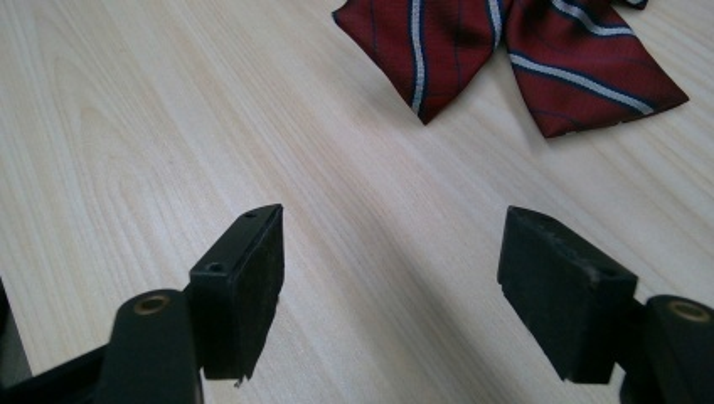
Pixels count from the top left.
In this picture, how far from the camera is the point at (593,335)?
Answer: 2.6 in
Compute the depth of the point at (410,123) in camera coordinates.
Answer: 6.6 in
Could you work out the distance between the point at (684,132) and the point at (455,224)?
Answer: 4.1 in
From where this photo was taken, how far away is the point at (179,258)?
Answer: 6.4 in
Is the point at (672,34) in excess of 10 in from the lens? True or false?
Answer: False
